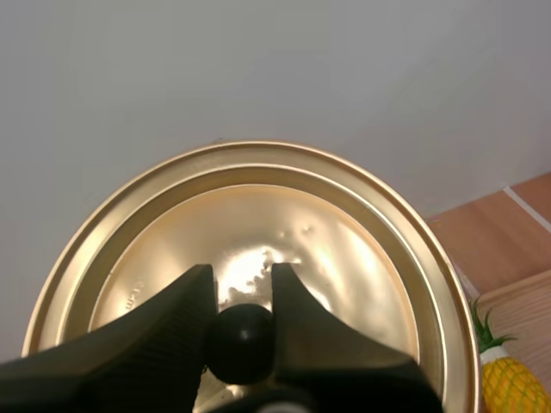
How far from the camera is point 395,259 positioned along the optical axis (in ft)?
0.519

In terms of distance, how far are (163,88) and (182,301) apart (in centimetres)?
22.5

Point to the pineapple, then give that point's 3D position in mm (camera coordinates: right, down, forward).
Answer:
(512, 382), at (230, 177, 330)

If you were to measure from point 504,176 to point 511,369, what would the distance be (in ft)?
1.043

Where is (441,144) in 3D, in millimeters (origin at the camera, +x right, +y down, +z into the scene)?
(207, -80, 431)

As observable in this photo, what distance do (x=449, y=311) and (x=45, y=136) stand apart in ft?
1.013

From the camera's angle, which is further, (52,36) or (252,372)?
(52,36)

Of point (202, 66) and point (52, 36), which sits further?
point (202, 66)

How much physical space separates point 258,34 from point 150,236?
18.7cm

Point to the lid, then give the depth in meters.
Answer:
[259, 259], 0.161 meters

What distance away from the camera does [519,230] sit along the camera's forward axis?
1.665 ft

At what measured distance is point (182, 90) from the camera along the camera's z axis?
0.911 ft

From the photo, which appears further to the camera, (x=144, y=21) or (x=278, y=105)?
(x=278, y=105)

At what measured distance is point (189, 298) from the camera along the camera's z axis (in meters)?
0.100

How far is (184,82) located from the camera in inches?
10.76

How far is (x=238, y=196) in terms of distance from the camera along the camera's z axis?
172 millimetres

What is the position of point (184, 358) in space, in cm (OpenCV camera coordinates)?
(-2.8, 4.4, 9.5)

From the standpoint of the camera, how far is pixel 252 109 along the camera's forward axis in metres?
0.311

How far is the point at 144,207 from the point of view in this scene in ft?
0.542
